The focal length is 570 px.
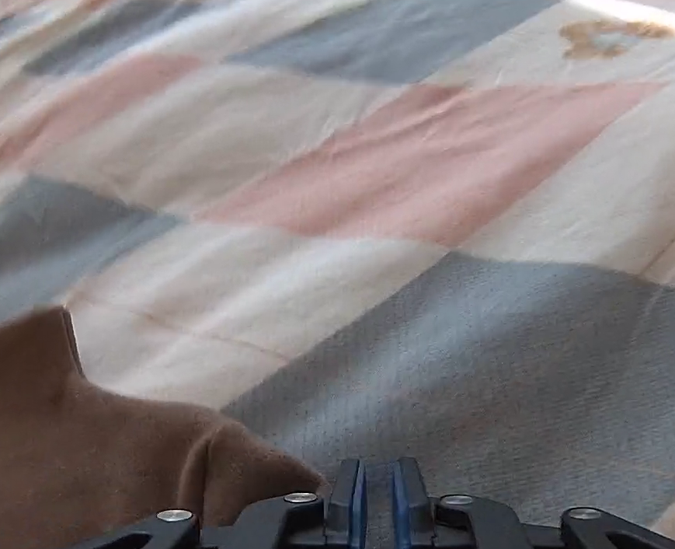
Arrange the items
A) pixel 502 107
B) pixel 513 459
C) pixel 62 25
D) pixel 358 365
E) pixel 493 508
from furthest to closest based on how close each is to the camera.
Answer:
pixel 62 25 → pixel 502 107 → pixel 358 365 → pixel 513 459 → pixel 493 508

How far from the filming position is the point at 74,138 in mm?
351

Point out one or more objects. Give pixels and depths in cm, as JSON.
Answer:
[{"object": "brown garment", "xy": [12, 445], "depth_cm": 20.0}, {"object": "checked bedding", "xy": [454, 164], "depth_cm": 24.8}]

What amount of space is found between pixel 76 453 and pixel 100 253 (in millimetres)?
116

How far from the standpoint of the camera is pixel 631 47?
0.277 meters

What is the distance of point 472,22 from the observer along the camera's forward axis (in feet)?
1.095

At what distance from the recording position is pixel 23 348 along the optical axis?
224mm

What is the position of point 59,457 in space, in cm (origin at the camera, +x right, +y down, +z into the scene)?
(-10.2, 6.3, 19.0)

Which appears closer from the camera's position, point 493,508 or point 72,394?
point 493,508

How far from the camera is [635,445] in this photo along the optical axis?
0.494 feet

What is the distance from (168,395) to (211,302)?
1.71 inches

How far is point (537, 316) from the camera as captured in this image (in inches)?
7.26

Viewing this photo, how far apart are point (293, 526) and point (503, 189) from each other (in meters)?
0.172

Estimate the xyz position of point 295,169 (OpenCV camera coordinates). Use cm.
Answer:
(-2.0, -5.0, 27.7)

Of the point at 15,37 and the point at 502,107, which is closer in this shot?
the point at 502,107

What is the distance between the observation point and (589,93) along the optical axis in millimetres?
256

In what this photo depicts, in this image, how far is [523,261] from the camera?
20.0 centimetres

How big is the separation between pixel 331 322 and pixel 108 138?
0.707 ft
